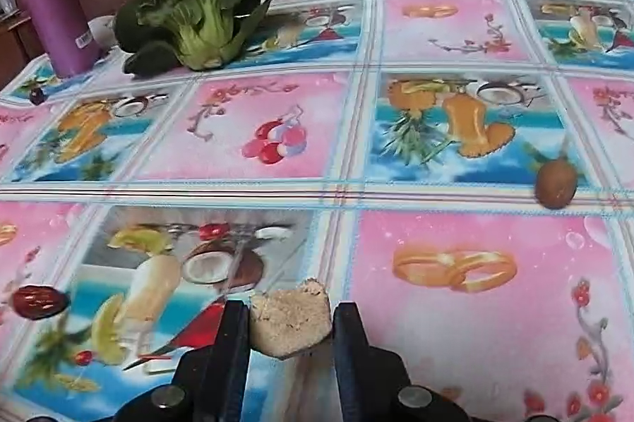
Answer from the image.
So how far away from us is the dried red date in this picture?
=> approximately 18.6 cm
